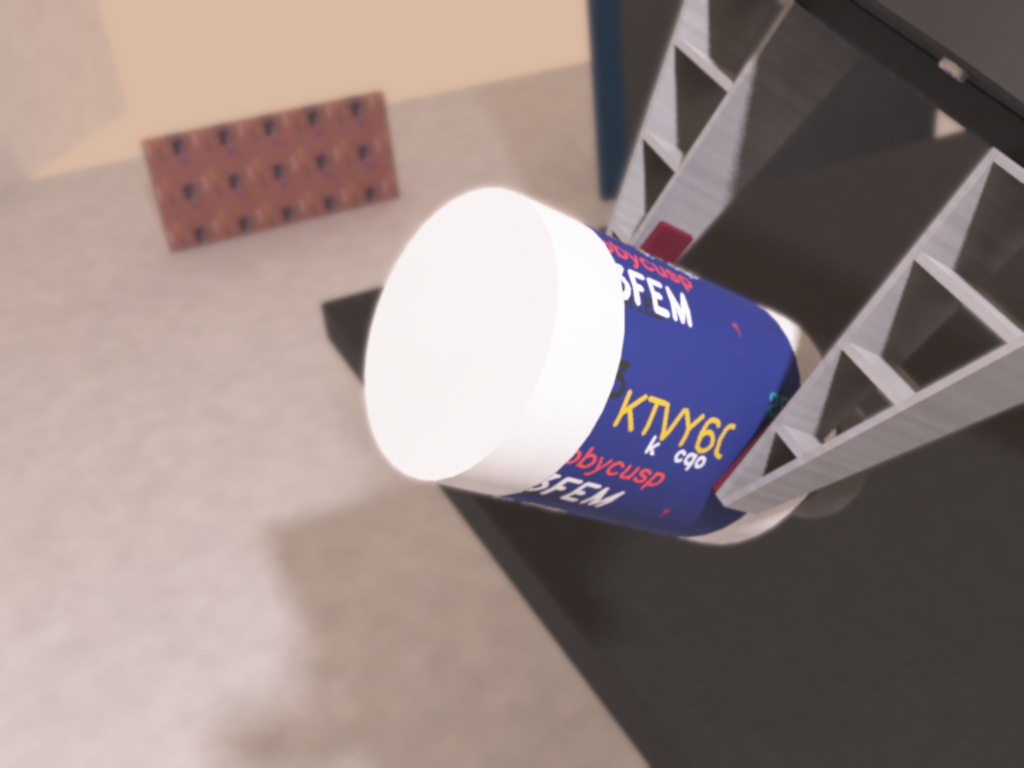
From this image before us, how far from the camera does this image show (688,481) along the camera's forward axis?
0.199 m

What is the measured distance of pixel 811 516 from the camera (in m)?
0.252

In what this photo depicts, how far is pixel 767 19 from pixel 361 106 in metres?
1.924

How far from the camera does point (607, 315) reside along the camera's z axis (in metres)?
0.177

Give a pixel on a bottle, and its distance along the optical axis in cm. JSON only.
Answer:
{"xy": [579, 373], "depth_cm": 17.3}

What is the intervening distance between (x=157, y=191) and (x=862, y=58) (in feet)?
7.033

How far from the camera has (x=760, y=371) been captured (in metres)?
0.203

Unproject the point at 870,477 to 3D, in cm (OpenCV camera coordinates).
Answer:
(16.5, 4.3, 50.9)

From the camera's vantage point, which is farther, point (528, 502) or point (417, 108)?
point (417, 108)

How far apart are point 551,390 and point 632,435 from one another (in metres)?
0.021

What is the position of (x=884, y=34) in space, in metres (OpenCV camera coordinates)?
(0.065, -0.061, 0.194)

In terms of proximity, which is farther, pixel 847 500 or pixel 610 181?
pixel 610 181

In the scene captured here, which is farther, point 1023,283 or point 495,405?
point 1023,283

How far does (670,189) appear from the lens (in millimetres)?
224

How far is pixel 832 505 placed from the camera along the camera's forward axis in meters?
0.247

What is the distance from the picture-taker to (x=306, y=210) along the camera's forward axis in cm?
339.8

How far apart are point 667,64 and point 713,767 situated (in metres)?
0.244

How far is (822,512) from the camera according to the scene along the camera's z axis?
249mm
